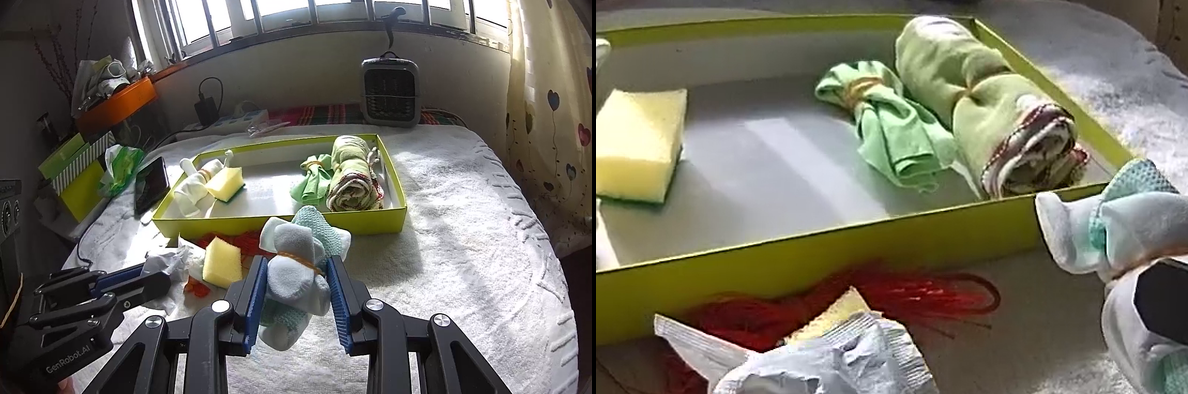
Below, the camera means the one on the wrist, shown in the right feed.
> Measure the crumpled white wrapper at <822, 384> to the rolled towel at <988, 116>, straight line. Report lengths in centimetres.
18.6 centimetres
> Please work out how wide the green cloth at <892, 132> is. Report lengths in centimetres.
3.3 centimetres
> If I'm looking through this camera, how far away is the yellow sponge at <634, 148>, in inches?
8.6 inches
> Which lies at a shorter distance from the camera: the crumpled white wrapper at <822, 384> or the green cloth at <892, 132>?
the crumpled white wrapper
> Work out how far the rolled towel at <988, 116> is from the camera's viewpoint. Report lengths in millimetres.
268 millimetres
